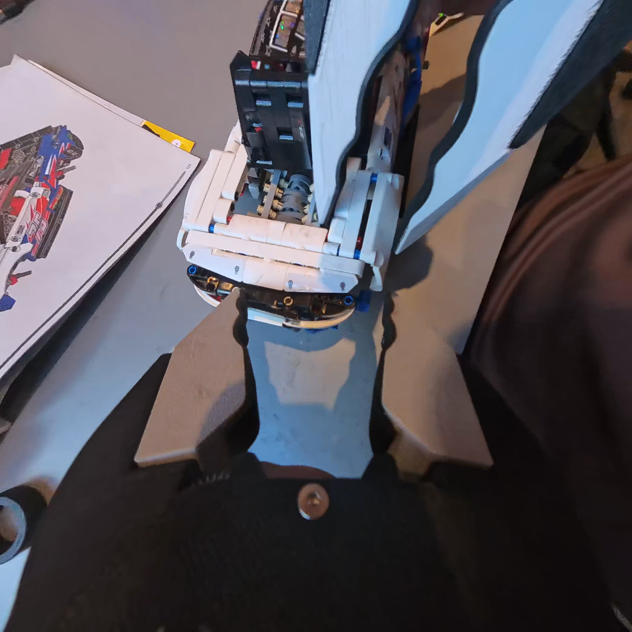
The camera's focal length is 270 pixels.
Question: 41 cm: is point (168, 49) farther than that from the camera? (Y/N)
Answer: N

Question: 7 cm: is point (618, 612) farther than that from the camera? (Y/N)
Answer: Y

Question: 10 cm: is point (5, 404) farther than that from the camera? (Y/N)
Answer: Y

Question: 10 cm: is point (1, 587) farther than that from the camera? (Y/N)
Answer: Y

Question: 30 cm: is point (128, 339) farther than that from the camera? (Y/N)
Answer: N

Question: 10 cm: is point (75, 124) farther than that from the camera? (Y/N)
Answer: Y

